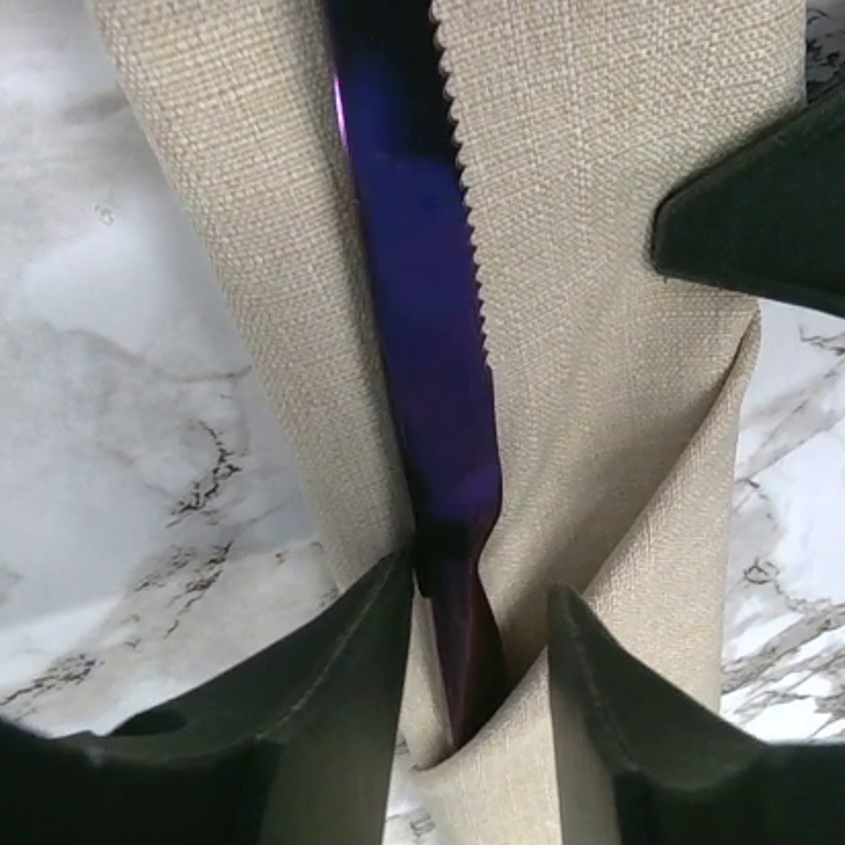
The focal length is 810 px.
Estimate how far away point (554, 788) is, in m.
0.198
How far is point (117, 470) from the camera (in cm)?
13.5
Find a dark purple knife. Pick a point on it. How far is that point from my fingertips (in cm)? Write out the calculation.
Where the fingertips would meet: at (473, 603), depth ≈ 14.9 cm
Dark purple knife: at (390, 97), depth ≈ 10.4 cm
Forward = object depth - fingertip depth = 10.4 - 14.9 = -4.5 cm
Right of the fingertips ≈ -0.9 cm
Down from the fingertips ≈ -7.1 cm
Distance = √(forward² + right² + down²) = √((-4.5)² + (-0.9)² + (-7.1)²) = 8.5 cm
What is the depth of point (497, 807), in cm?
19.4
